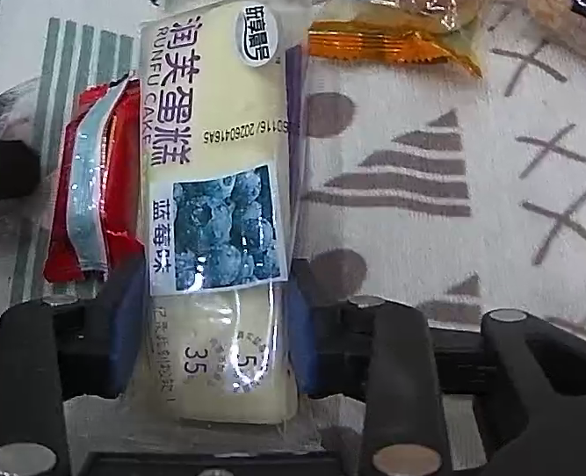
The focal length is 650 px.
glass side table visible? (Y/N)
N.
Check if point x=452, y=118 is closer to camera than the cake packet near x=212, y=169. (Y/N)
N.
Of point x=82, y=320 and point x=183, y=204, which sits deeper in the scene?
Point x=183, y=204.
